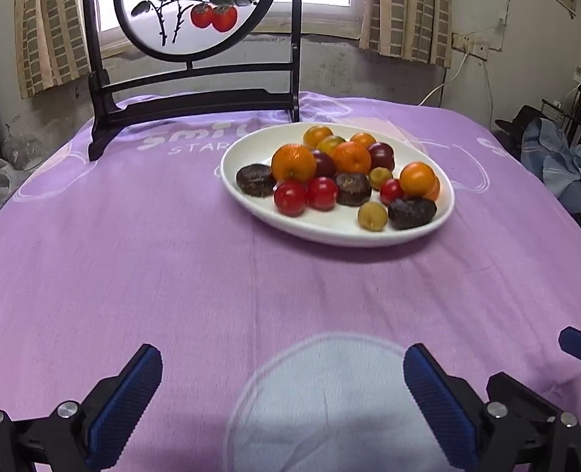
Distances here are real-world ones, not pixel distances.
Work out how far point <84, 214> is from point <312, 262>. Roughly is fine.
My estimate is 267 millimetres.
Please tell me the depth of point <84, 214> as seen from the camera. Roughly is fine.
Point <84, 214> sits about 288 millimetres away.
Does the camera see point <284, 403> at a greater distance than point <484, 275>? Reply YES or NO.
NO
